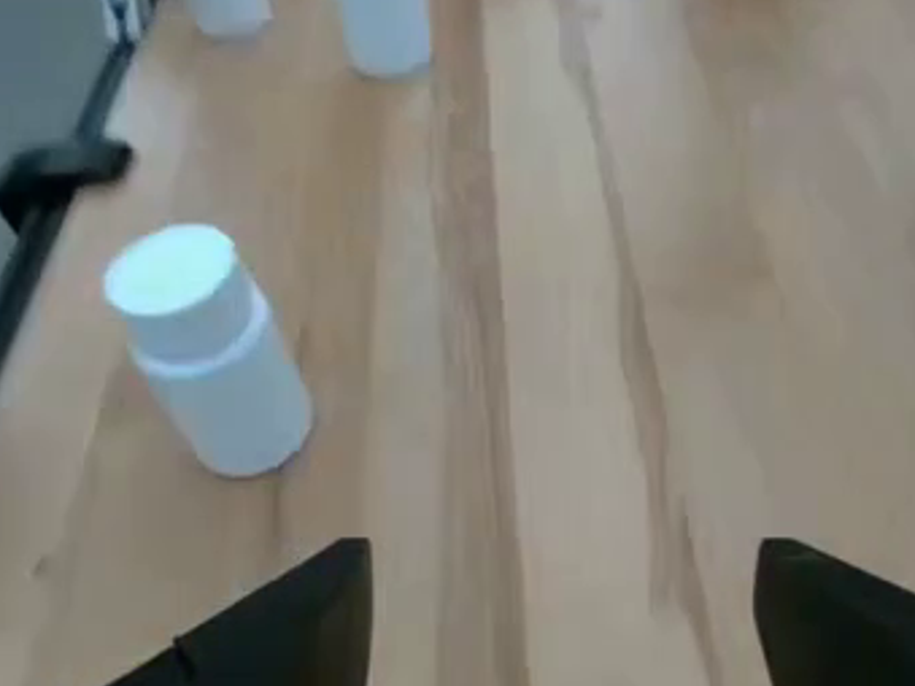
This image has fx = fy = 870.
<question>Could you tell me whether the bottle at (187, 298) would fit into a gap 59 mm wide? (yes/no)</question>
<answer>yes</answer>
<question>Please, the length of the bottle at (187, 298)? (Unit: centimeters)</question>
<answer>It's 7.7 cm long.</answer>
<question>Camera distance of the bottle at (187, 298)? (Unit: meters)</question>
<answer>0.225 m or so.</answer>
